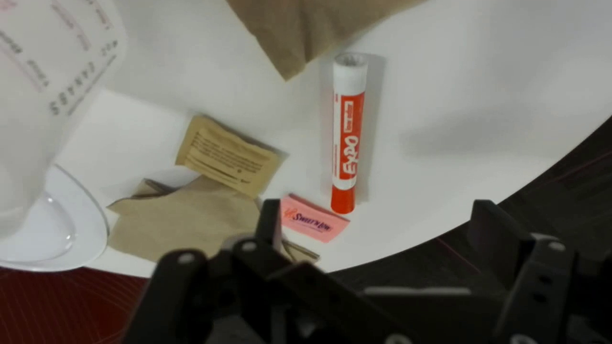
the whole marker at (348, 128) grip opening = 1.8 cm.
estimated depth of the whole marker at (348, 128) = 21.1 cm.
